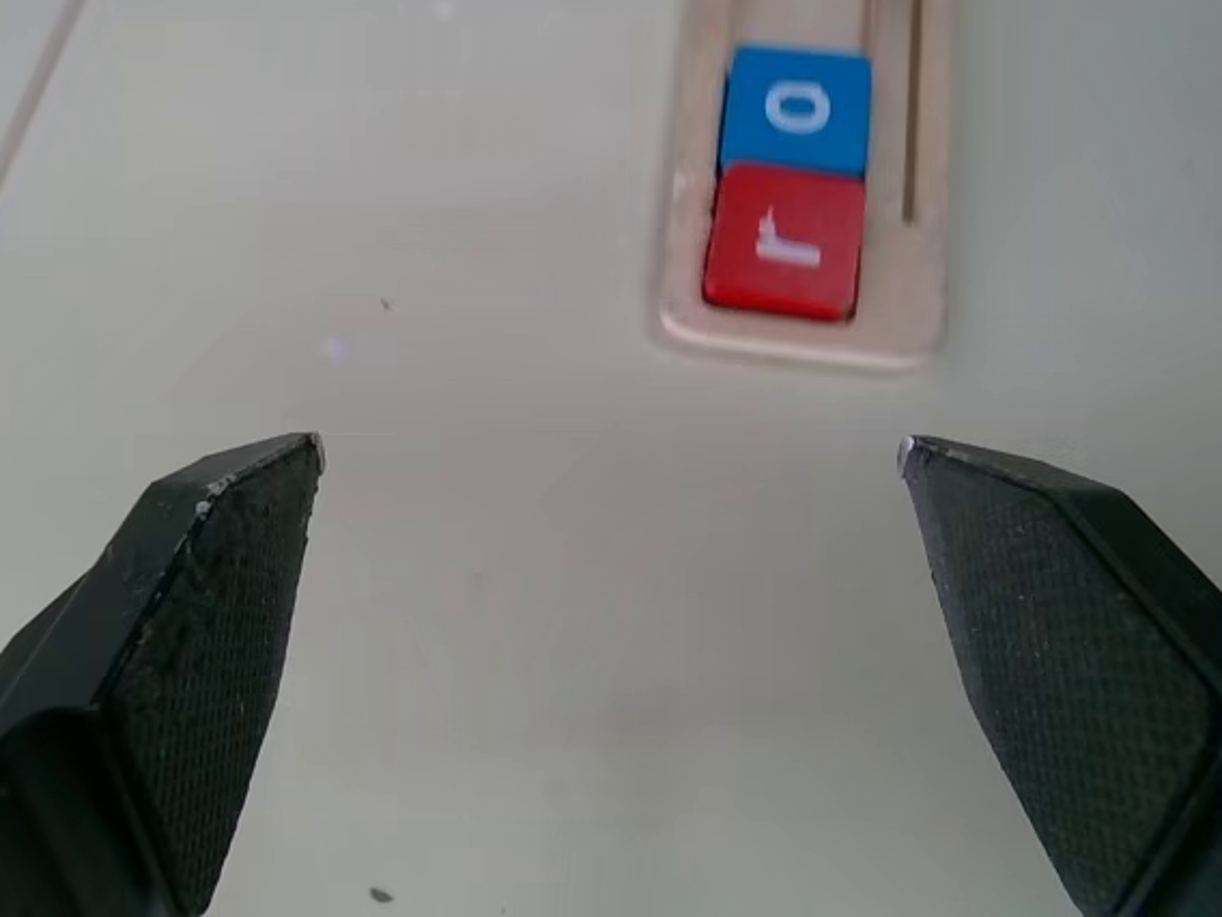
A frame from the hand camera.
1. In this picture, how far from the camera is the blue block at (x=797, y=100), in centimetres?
Approximately 17.7 centimetres
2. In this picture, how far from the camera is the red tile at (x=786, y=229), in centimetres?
Approximately 16.9 centimetres
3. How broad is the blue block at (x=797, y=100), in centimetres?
Approximately 2.9 centimetres
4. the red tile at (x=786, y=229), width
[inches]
Approximately 1.1 inches
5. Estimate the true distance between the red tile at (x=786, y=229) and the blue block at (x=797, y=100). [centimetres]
Approximately 3.0 centimetres
